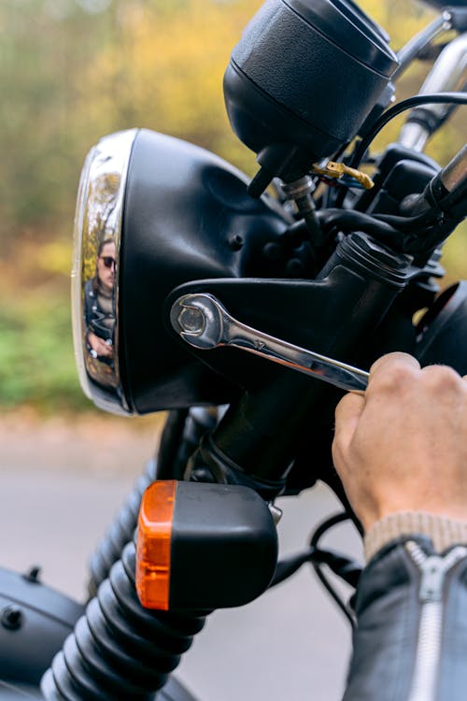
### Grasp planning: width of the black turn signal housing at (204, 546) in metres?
About 0.084 m.

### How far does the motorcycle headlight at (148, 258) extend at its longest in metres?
About 0.179 m.

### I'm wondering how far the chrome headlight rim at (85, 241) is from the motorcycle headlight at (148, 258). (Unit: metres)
About 0.045 m.

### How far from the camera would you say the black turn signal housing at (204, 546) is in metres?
About 0.693 m.

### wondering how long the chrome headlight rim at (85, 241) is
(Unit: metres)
About 0.173 m.

